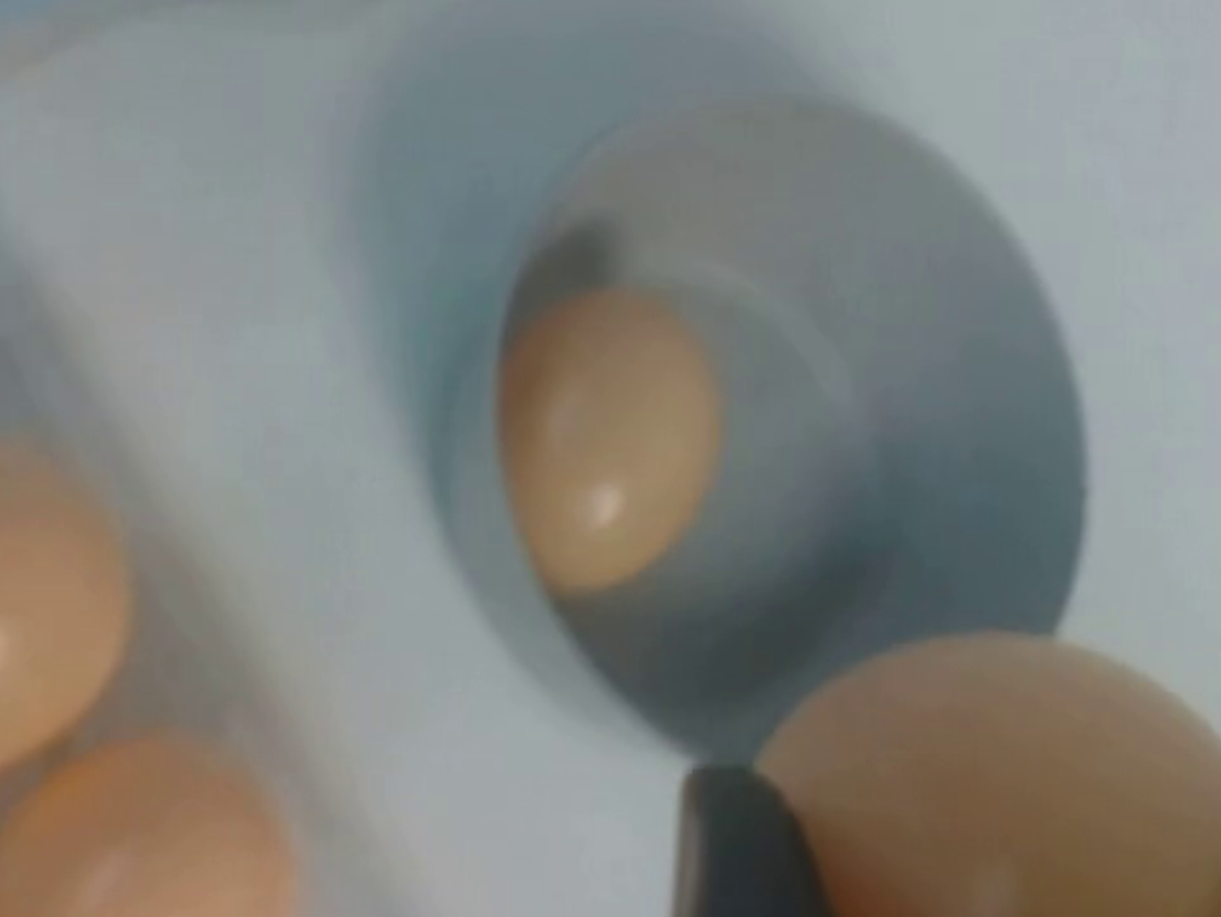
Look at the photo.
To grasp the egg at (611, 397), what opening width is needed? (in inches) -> ~1.6 inches
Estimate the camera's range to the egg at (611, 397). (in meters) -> ~0.261 meters
